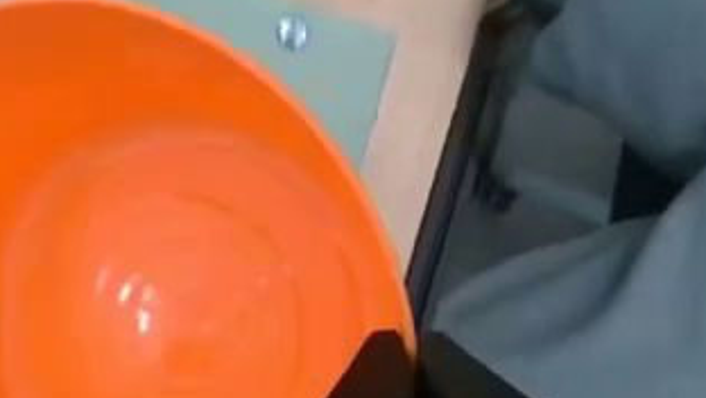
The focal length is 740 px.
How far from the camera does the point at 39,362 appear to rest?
0.508ft

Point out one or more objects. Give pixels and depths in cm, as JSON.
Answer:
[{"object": "orange mini bowl", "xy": [71, 283], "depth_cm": 15.6}]

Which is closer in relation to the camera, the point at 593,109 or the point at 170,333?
the point at 170,333

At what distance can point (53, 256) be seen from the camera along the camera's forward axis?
0.155m

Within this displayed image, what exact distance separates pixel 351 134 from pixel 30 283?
0.101 meters

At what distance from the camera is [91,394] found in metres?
0.156

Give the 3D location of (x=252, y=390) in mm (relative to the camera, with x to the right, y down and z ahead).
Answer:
(-22, 42, 158)

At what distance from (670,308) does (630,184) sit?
0.177m

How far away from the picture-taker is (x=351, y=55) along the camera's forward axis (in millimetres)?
221

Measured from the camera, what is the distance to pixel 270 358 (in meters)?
0.158

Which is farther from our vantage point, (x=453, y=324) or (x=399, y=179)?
(x=453, y=324)

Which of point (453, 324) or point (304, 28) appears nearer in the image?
point (304, 28)

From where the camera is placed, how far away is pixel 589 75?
0.690m

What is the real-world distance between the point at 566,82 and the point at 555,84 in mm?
16

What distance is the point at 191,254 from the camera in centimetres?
15.8

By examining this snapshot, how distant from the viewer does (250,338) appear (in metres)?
0.158

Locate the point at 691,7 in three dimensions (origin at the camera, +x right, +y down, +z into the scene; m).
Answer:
(0.287, -0.161, 0.633)

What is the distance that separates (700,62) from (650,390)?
11.10 inches
